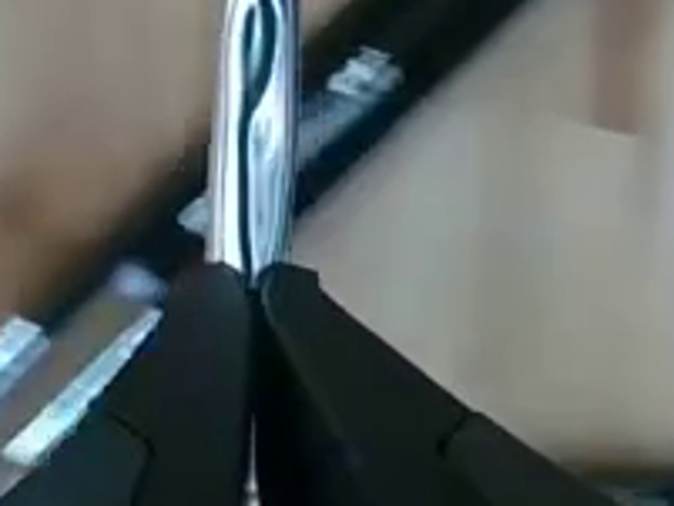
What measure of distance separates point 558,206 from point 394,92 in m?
0.043

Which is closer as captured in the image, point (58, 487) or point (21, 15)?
point (58, 487)

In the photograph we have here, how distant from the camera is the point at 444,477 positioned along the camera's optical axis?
0.070m

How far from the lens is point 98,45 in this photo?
0.152 meters

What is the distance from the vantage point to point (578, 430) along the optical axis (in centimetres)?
20.7

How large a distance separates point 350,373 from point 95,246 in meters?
0.080

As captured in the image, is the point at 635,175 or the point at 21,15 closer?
the point at 21,15

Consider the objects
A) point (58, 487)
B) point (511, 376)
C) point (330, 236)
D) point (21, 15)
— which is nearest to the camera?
point (58, 487)

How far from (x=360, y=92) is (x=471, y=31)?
0.024m

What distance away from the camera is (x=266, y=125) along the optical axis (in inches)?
4.14

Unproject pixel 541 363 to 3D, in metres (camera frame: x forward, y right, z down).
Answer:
(0.201, 0.035, 0.019)

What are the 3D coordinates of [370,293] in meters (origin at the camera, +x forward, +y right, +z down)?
(0.181, 0.005, 0.006)

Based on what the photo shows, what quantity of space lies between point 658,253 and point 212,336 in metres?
0.142

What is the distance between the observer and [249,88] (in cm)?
10.4

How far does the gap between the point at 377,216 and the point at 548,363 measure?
0.148ft

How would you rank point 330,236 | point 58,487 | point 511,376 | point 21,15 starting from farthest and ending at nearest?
point 511,376 > point 330,236 > point 21,15 > point 58,487

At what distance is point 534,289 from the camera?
0.199 metres

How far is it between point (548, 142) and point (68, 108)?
8.7 centimetres

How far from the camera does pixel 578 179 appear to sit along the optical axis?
20.1cm

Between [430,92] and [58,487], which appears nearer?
[58,487]

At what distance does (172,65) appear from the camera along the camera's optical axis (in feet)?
0.521

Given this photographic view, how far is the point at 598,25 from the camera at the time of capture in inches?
7.84

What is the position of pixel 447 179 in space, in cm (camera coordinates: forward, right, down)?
(18.6, 1.8, -1.3)
